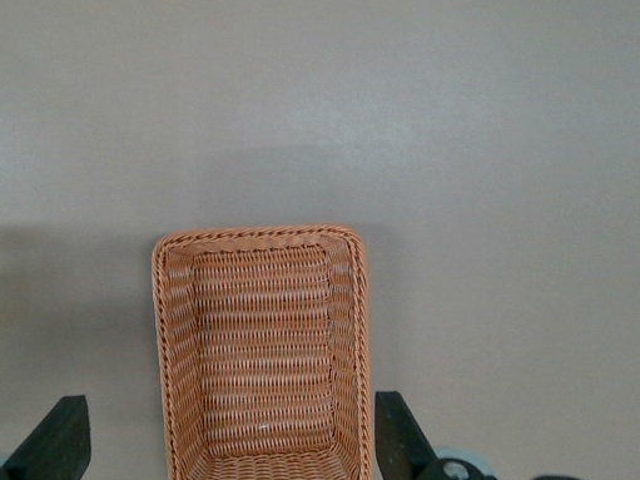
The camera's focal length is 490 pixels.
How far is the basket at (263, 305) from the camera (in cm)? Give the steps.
Actual size ≈ 24.1 cm
Edges: (161, 371), (367, 363)
Size in pixels = √((367 − 161)² + (371 − 363)²) = 206 px
Depth = focal length × actual size / size in pixels = 490 × 24.1 / 206 = 57.3 cm
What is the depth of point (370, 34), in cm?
57.7
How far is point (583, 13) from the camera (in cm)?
56.4
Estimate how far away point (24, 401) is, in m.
0.647
